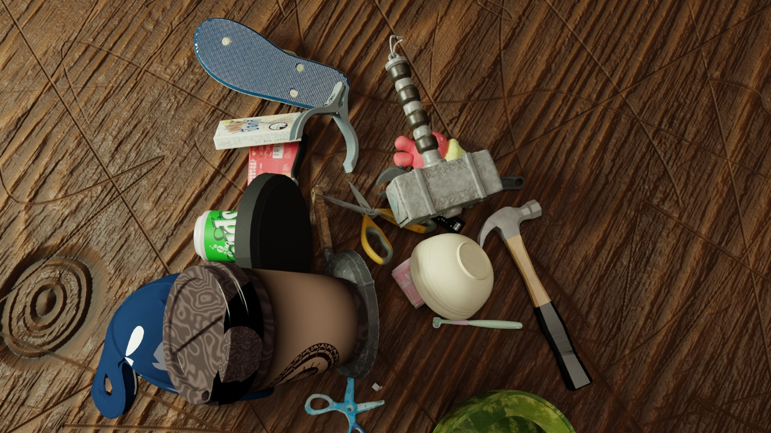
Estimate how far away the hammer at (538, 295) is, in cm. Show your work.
Edge pixels: (515, 207), (569, 389)
Real span across the view ~ 33.0 cm
Apparent span = sqrt((569 - 515)**2 + (389 - 207)**2) = 190 px
Focal length ~ 550 px
Distance = focal length * real span / apparent span = 550 * 33.0 / 190 = 95.5 cm
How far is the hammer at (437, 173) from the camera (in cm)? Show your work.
Edge pixels: (389, 37), (461, 210)
Real span across the view ~ 31.6 cm
Apparent span = sqrt((461 - 389)**2 + (210 - 37)**2) = 187 px
Distance = focal length * real span / apparent span = 550 * 31.6 / 187 = 92.9 cm
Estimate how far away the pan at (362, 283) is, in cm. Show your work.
Edge pixels: (319, 186), (348, 377)
Real span across the view ~ 31.7 cm
Apparent span = sqrt((348 - 319)**2 + (377 - 186)**2) = 193 px
Distance = focal length * real span / apparent span = 550 * 31.7 / 193 = 90.3 cm
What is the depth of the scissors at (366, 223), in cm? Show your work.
Edge pixels: (312, 191), (435, 227)
Real span across the view ~ 21.8 cm
Apparent span = sqrt((435 - 312)**2 + (227 - 191)**2) = 128 px
Distance = focal length * real span / apparent span = 550 * 21.8 / 128 = 93.7 cm
